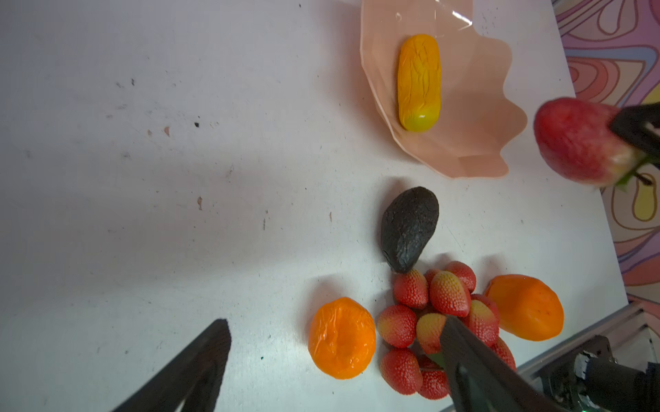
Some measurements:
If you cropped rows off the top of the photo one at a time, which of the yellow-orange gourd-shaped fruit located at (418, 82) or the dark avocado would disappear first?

the yellow-orange gourd-shaped fruit

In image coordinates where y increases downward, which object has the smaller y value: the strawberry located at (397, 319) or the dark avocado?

the dark avocado

